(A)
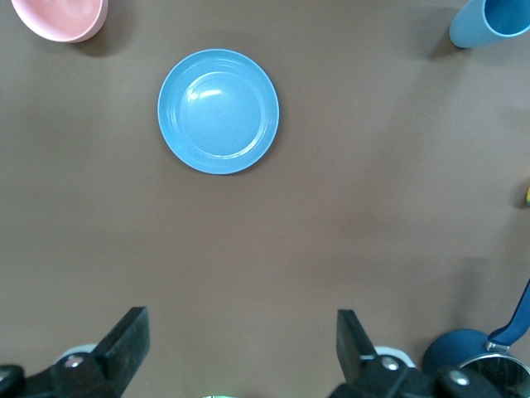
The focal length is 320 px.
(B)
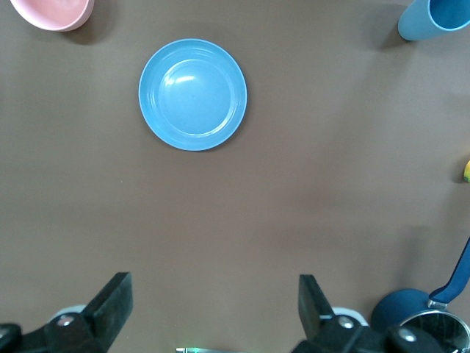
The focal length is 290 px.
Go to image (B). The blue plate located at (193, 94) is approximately 20.2 cm in width.
